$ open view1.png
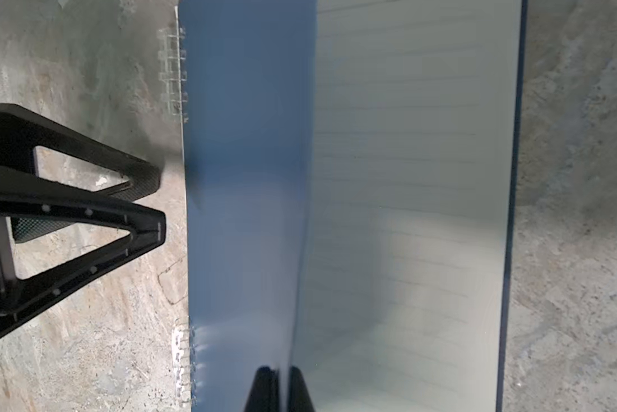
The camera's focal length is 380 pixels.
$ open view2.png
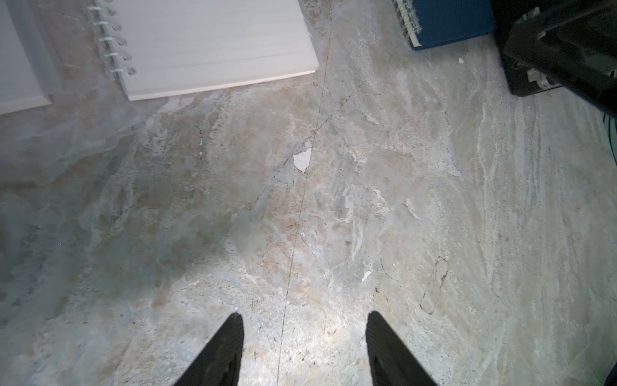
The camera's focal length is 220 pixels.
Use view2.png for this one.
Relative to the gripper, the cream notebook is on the left.
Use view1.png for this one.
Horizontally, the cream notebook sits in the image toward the right.
